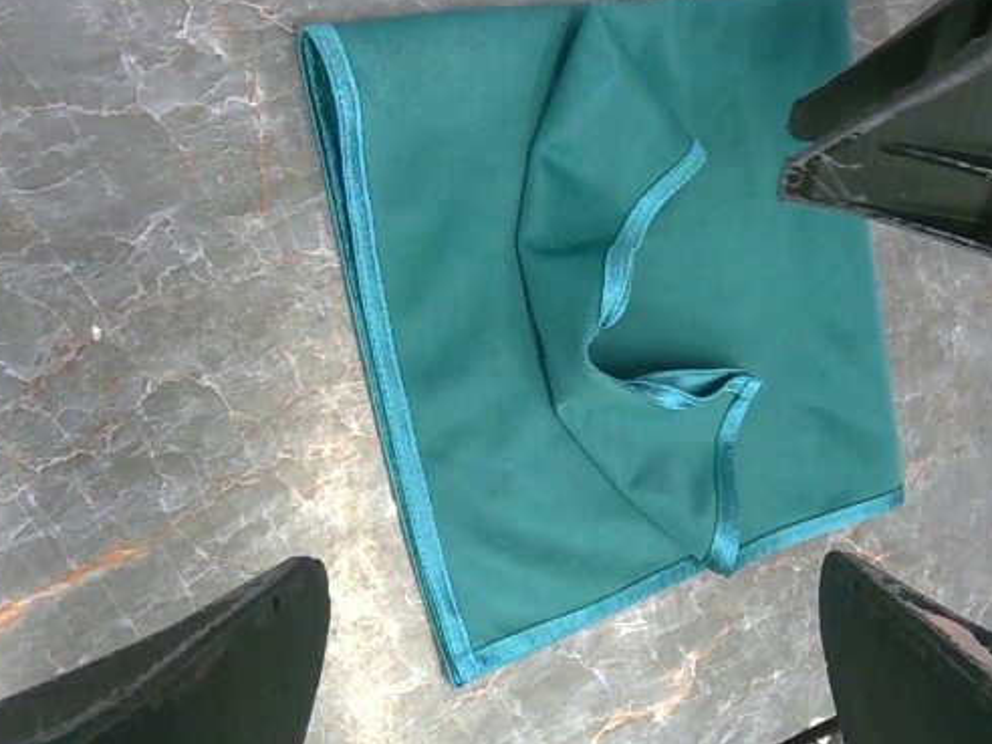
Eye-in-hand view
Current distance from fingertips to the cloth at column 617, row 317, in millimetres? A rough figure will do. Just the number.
177
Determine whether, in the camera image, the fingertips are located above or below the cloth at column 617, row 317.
below
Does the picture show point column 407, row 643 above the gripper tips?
no
